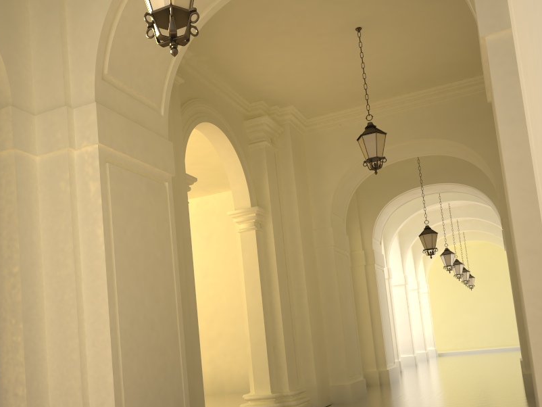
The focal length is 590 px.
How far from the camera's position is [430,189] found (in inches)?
718

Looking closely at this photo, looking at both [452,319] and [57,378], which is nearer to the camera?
[57,378]

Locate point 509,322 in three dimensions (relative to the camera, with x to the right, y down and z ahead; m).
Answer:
(14.59, 7.27, 36.32)

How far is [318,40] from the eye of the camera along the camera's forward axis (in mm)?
10779

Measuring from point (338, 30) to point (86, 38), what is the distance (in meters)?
5.40

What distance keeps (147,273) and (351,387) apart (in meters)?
8.08

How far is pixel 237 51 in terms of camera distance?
10.8 m

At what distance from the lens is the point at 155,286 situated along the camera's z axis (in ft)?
21.0

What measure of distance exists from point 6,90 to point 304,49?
6.19 m

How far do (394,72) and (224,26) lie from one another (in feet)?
13.2

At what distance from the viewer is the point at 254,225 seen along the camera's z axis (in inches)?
481

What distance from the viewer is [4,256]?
5.63m

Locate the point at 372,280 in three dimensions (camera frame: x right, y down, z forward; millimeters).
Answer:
(3032, 2319, 17687)

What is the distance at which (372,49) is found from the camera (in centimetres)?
1133

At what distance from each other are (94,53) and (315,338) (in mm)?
8392

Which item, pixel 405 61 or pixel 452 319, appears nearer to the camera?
pixel 405 61

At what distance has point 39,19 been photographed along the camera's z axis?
6384 millimetres

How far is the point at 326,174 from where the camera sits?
554 inches

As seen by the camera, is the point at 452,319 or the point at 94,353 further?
the point at 452,319

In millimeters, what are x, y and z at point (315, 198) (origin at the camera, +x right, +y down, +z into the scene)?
(1045, -100, 14047)

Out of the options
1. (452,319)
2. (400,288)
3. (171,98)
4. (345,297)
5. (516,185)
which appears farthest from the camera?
(452,319)

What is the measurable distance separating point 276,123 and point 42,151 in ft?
24.9

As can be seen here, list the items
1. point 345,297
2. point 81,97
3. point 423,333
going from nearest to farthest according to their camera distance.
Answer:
point 81,97 → point 345,297 → point 423,333
